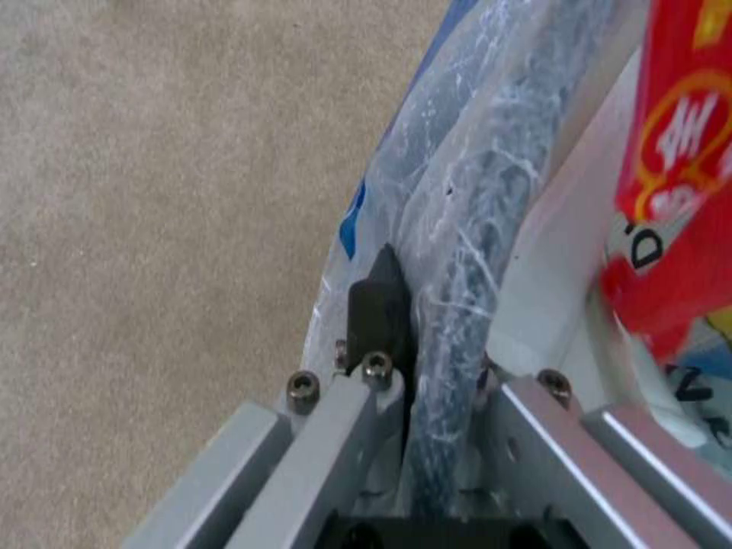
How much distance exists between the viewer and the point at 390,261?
128 mm

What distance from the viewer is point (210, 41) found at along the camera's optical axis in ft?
1.693

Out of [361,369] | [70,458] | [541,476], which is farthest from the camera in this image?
[70,458]

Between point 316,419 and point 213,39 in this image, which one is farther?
point 213,39

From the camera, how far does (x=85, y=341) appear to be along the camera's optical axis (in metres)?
0.410

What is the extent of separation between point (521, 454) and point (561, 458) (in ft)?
0.043

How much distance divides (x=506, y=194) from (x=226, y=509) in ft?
0.244

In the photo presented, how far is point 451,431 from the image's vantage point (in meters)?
0.088

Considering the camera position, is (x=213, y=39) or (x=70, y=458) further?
(x=213, y=39)

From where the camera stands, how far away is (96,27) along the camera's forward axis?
1.647 ft

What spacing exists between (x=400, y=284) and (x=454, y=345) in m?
0.034

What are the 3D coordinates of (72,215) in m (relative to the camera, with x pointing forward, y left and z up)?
(0.441, 0.353, 0.056)

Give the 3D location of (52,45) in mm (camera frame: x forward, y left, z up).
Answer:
(489, 417, 232)

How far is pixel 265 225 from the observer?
0.467 metres

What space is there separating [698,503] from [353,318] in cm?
7.9

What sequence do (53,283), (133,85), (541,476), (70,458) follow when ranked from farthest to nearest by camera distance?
(133,85) → (53,283) → (70,458) → (541,476)

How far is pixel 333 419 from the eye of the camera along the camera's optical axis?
7.8cm

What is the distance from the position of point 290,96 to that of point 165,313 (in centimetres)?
26.5

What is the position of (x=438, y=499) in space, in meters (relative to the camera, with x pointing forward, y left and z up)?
(0.092, -0.018, -0.041)

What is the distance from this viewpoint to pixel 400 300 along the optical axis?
11.2 cm

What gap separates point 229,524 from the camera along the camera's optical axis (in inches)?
2.57

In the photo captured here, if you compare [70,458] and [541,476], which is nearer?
[541,476]

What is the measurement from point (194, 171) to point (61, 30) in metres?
0.244
